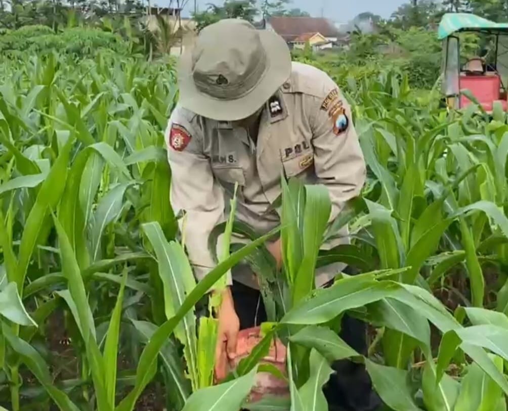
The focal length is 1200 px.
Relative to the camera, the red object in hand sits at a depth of 10.0 feet.
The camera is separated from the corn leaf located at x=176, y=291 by 9.4 feet.
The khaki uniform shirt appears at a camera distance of 11.3 feet.
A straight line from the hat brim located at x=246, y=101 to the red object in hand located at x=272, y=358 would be 2.2 feet long.
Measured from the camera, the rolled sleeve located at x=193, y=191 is 11.0 feet away.
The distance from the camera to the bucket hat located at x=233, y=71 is 10.2 feet.
